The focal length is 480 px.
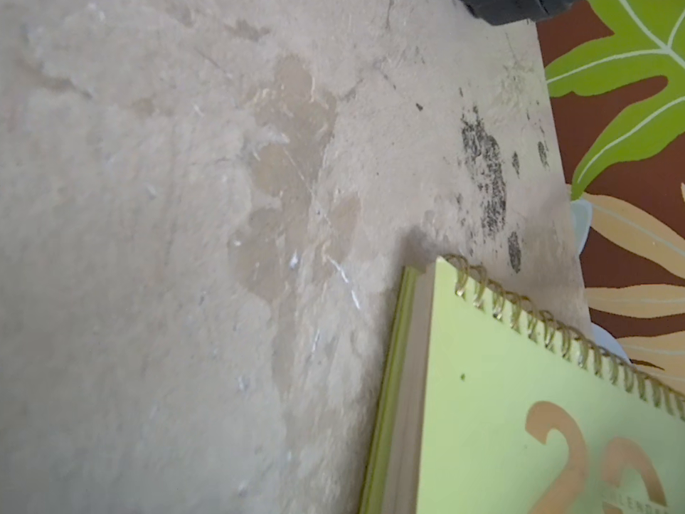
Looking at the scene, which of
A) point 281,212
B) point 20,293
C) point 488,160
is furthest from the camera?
point 488,160

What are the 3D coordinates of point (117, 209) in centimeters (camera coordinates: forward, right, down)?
(7.4, -3.5, -0.7)

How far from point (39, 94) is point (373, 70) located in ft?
0.305

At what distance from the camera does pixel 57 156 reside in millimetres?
68

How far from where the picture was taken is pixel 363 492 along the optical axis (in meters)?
0.118

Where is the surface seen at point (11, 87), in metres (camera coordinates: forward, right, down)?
(0.063, -0.045, -0.022)

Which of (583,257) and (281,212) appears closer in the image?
(281,212)

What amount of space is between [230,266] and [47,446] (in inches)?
1.48

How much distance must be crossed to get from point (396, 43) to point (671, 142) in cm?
30.5

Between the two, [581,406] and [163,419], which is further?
[581,406]

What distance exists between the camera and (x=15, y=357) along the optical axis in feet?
0.209

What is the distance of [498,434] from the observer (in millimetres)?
132

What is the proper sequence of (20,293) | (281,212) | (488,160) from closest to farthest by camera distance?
(20,293)
(281,212)
(488,160)

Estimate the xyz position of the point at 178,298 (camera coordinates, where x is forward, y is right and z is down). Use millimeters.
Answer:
(83, -28, 6)

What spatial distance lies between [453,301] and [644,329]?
13.00 inches

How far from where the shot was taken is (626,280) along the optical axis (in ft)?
1.271

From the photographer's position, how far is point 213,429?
87mm

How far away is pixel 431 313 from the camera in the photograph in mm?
131

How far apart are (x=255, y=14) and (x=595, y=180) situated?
36.3 centimetres

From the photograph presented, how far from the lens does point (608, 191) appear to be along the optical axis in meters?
0.381

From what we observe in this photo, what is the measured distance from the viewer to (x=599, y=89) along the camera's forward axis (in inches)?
14.44

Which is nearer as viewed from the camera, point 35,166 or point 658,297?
point 35,166

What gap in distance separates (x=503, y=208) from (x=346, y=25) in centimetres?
11.9
